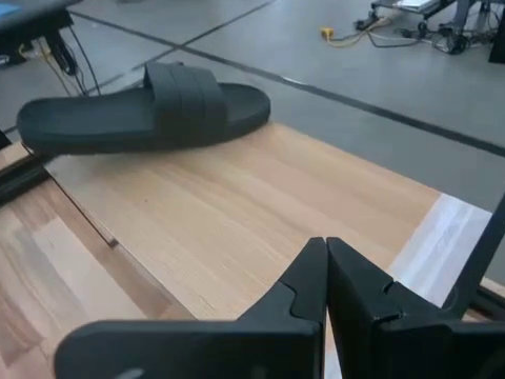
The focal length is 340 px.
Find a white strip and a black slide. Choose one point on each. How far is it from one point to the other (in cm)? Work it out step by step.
White strip: at (428, 263), depth: about 23.5 cm
Black slide: at (187, 111), depth: about 33.0 cm
Difference in the image plane: about 23.2 cm
Depth difference = 33.0 - 23.5 = 9.5 cm
Total distance = sqrt(difference in the image plane^2 + depth difference^2) = sqrt(23.2^2 + 9.5^2) = 25.1 cm
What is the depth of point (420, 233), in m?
0.254
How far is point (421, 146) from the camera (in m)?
1.843
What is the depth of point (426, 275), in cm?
22.9
